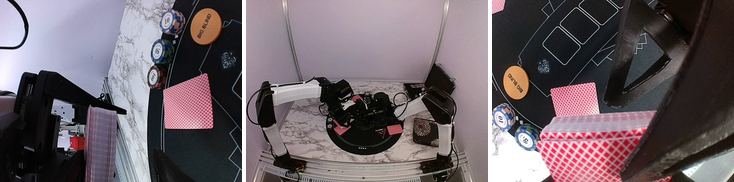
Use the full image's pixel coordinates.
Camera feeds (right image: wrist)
<question>How far off is pixel 680,18 from the orange BIG BLIND button near 516,82 in mm?</question>
<answer>Estimated: 201 mm.</answer>
<question>Could you figure out which of the orange BIG BLIND button near 516,82 and pixel 680,18 is farther away?</question>
<answer>The orange BIG BLIND button near 516,82 is further away.</answer>
<question>Is pixel 565,83 or pixel 653,108 the nearer one?</question>
<answer>Pixel 565,83, by the look of it.</answer>
<question>Hey, which is nearer the camera, pixel 649,88 or pixel 680,130?</question>
<answer>Pretty sure it's pixel 680,130.</answer>
<question>How far is it from pixel 565,83 over to pixel 653,108 in mm?</question>
<answer>That's roughly 130 mm.</answer>
<question>distance camera pixel 609,20
Give it in mm.</question>
<answer>About 149 mm from the camera.</answer>
